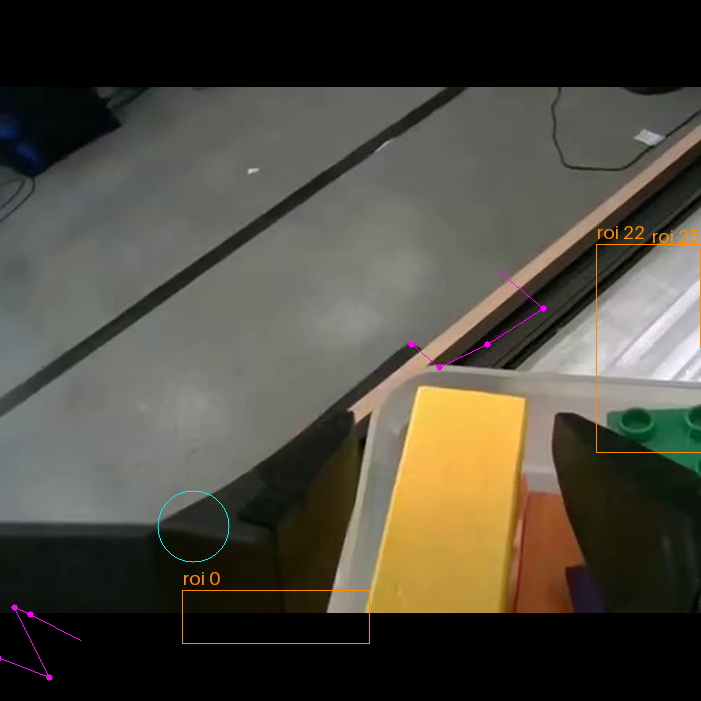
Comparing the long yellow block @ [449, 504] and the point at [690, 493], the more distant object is the long yellow block @ [449, 504].
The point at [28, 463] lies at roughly 139 cm from the camera.
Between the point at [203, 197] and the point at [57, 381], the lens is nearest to the point at [57, 381].
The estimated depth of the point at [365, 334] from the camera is 129 cm.
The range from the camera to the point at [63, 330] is 164 cm.
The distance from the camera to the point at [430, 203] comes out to 147 cm.
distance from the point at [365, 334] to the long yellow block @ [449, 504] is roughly 118 cm
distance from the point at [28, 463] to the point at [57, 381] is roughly 26 cm
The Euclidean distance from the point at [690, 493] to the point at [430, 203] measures 151 cm.
